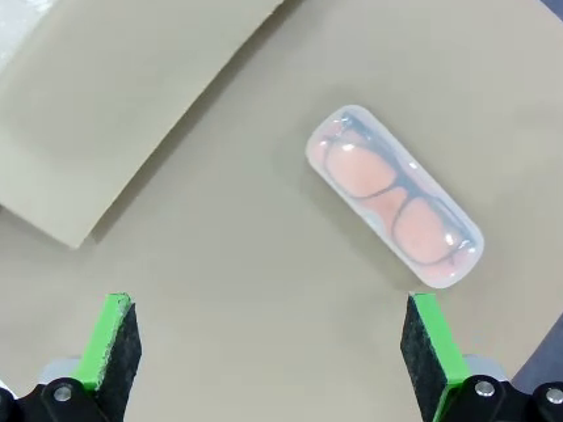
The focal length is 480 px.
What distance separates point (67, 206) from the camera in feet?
1.110

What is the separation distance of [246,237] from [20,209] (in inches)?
7.04

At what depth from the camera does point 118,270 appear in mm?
379

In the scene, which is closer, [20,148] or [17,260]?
[20,148]

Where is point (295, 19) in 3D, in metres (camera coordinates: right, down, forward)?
(0.011, -0.160, 0.372)

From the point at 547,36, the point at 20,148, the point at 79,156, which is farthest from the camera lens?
the point at 547,36

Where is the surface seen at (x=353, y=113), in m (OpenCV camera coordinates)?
(0.057, -0.078, 0.370)

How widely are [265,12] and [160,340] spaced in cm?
27.9

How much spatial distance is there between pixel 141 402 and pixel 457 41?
0.417 metres

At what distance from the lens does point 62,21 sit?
11.12 inches

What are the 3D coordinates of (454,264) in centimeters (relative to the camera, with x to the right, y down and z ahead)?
(14.2, 4.5, 37.1)

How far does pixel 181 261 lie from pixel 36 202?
0.125 metres

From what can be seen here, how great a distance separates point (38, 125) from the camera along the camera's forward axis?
0.304 m

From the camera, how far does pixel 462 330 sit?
14.69 inches

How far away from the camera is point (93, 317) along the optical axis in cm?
38.0

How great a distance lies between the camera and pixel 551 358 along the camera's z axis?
1251 millimetres

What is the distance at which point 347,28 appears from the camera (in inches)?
14.62

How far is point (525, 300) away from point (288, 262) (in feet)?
0.690

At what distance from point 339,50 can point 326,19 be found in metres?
0.030

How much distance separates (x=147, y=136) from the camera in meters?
0.346

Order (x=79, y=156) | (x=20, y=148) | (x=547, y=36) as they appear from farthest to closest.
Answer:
(x=547, y=36) → (x=79, y=156) → (x=20, y=148)

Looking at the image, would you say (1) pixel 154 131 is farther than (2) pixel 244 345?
No

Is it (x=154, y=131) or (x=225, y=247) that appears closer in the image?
(x=154, y=131)
